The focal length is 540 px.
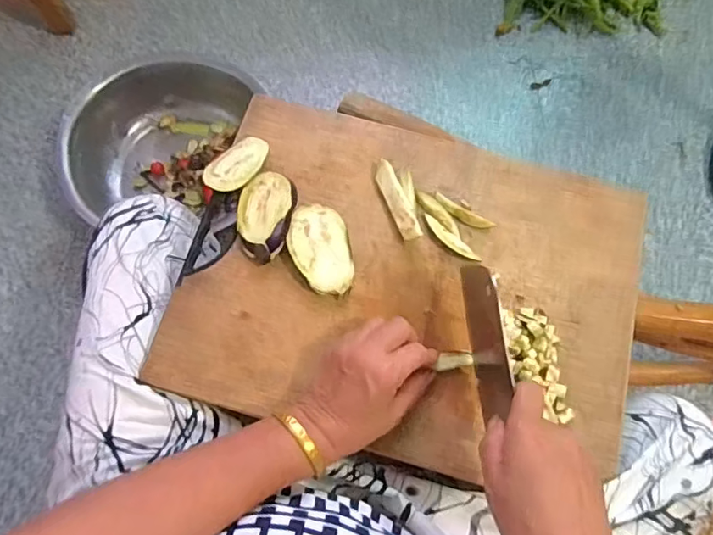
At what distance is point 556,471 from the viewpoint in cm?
31.9

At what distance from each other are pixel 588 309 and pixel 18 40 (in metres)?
1.136

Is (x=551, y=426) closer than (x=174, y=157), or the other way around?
(x=551, y=426)

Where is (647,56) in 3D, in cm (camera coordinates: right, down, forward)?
(56.1, -40.8, 104.3)

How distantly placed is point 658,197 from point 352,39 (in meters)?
0.634

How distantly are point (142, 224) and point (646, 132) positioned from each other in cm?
89.5

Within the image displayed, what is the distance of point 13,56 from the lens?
3.347ft

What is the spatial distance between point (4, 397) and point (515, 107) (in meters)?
0.978

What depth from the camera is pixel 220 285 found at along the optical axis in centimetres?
47.8

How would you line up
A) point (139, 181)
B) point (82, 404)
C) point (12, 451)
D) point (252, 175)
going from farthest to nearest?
point (139, 181) > point (12, 451) > point (252, 175) > point (82, 404)

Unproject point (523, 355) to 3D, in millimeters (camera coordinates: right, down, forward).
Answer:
(139, 73, 453)

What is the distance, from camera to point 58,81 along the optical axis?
0.999 meters

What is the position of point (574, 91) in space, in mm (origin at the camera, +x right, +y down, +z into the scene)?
(409, -333, 1015)

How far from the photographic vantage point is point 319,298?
0.475 m

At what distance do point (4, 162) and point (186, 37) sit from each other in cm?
40.8

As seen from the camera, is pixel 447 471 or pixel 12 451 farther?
pixel 12 451

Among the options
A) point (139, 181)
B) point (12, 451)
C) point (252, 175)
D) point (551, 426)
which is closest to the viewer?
point (551, 426)

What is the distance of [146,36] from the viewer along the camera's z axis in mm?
1054

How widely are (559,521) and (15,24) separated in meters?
1.241

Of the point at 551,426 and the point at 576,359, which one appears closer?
the point at 551,426

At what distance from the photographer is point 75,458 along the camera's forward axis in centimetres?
42.0

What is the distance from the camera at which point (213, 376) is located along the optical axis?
455mm

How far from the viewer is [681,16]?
1067mm
